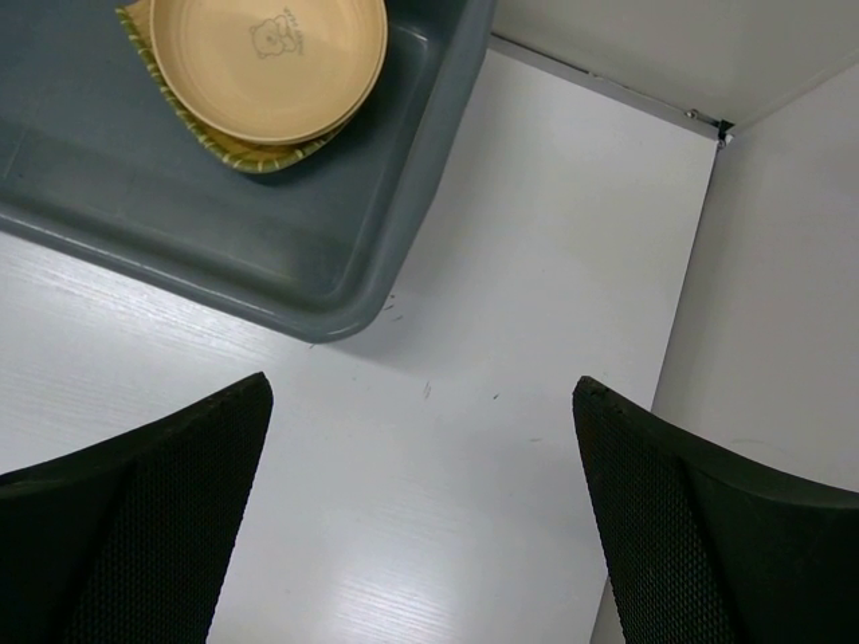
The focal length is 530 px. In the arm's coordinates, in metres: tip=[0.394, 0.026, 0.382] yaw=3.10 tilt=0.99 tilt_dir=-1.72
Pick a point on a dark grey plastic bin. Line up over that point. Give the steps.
Dark grey plastic bin: pixel (297, 251)
Spot straight below the gripper: (378, 379)
Gap right in the image ≈ -0.079 m
Gap up in the image ≈ 0.120 m
Image right, in the arm's axes = (cos(yaw), sin(yaw)) = (cos(3.10), sin(3.10)) = (-0.999, 0.042)
Image up, in the arm's axes = (-sin(yaw), cos(yaw)) = (-0.042, -0.999)
Move = gap right × image right + gap up × image up = -0.079 × (-0.999, 0.042) + 0.120 × (-0.042, -0.999) = (0.074, -0.123) m
Target = tip + move = (0.394, 0.026) + (0.074, -0.123) = (0.468, -0.097) m
Length of the move = √(0.074² + (-0.123)²) = 0.144 m
Lined up before moving (within 0.02 m)? 0.144 ≥ 0.02, so no
